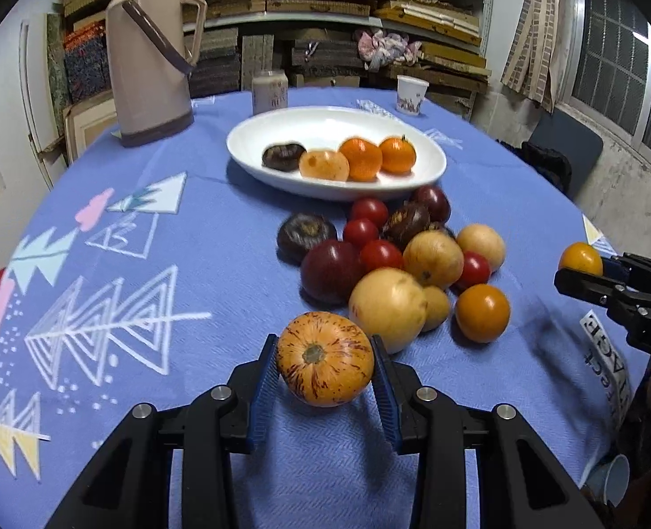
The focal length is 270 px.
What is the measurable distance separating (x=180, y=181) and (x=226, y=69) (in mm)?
1247

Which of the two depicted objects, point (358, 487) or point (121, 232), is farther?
point (121, 232)

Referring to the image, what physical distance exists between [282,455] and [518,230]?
31.3 cm

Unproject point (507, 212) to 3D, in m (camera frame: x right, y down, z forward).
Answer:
(0.225, -0.066, 0.280)

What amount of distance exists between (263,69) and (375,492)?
5.188 feet

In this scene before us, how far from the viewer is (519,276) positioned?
0.20m

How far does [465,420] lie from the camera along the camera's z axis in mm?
66

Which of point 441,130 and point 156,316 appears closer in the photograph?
point 156,316

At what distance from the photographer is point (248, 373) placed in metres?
0.09

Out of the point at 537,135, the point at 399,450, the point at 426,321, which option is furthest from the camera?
the point at 537,135

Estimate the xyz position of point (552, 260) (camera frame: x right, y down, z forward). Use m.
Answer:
(0.252, -0.007, 0.225)

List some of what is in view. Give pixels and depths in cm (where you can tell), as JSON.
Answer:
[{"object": "beige thermos jug", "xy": [148, 59]}, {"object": "white oval dish", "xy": [430, 155], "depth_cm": 30.7}, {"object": "striped orange fruit", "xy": [325, 359], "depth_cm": 9.6}, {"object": "paper cup", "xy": [411, 93], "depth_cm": 49.1}, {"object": "can", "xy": [271, 90], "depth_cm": 39.3}]

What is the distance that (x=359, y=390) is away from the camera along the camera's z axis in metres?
0.09

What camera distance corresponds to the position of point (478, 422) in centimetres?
6.5

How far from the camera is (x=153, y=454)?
0.161 ft

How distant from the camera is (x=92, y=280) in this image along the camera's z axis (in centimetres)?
17.3

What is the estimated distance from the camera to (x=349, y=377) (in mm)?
93

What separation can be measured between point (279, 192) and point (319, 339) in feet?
0.64
